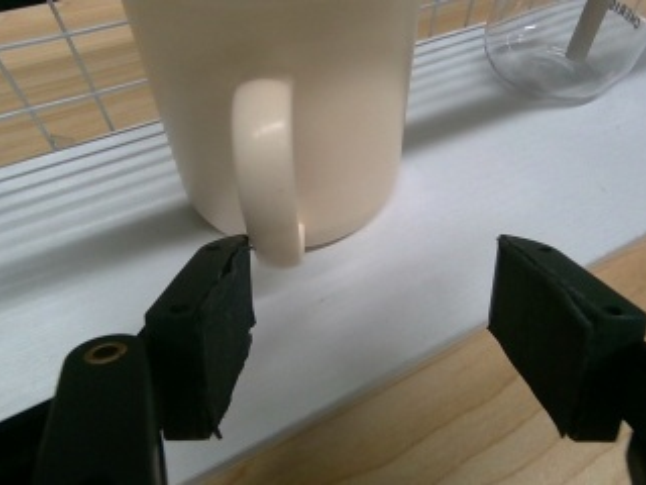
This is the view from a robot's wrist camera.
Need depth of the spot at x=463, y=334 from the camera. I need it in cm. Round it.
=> 14 centimeters
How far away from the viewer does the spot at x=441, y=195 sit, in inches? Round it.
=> 7 inches
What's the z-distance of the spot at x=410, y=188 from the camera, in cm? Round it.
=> 18 centimeters
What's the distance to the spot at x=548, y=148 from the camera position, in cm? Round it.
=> 19 centimeters
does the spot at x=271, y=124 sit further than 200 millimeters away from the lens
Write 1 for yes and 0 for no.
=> 0
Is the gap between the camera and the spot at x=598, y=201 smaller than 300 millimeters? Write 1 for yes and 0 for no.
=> 1
